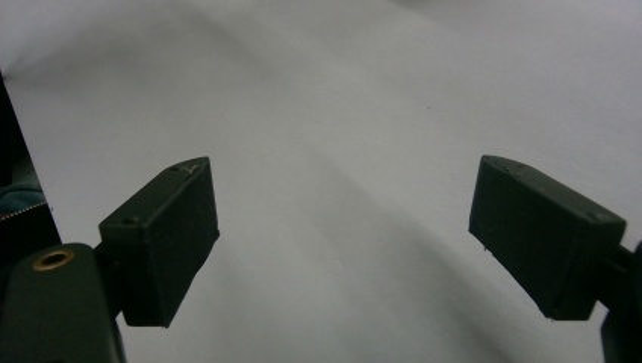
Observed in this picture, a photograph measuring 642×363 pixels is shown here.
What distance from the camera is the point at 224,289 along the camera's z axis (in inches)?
5.69

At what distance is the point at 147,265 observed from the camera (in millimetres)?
67

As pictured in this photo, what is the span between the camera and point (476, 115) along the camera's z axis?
15.6 centimetres

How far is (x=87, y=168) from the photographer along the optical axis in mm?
209

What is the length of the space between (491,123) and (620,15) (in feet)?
0.30

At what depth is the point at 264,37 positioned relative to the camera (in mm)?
228

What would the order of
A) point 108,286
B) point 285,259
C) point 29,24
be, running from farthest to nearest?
point 29,24
point 285,259
point 108,286

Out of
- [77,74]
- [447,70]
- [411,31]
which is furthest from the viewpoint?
[77,74]

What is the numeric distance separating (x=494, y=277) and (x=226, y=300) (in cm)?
10.8

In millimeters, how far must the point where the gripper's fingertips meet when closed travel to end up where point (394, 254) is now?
38

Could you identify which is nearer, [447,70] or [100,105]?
[447,70]

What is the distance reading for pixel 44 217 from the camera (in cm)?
21.6

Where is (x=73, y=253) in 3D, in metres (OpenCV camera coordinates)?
(-0.049, 0.014, 0.065)

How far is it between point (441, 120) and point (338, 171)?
5.6cm

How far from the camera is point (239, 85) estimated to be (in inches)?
8.26

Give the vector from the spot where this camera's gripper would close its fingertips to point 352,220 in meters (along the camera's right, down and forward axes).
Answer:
(0.005, 0.011, 0.033)

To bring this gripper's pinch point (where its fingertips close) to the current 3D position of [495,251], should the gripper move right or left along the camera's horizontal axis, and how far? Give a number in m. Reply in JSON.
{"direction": "right", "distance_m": 0.038}

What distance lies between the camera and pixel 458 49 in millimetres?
179

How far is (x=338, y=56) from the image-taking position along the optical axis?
20.0cm

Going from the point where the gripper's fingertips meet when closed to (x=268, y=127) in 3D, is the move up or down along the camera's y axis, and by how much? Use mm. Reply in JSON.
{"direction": "up", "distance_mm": 37}

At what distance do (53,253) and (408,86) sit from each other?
16.1 cm

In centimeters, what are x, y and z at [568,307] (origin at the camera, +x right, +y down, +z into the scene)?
(5.1, 2.6, 6.8)

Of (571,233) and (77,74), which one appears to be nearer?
(571,233)

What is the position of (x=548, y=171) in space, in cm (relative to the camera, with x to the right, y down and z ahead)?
(9.4, -0.4, 13.4)

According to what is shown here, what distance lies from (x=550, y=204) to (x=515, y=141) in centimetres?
8.7

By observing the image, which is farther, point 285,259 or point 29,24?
point 29,24
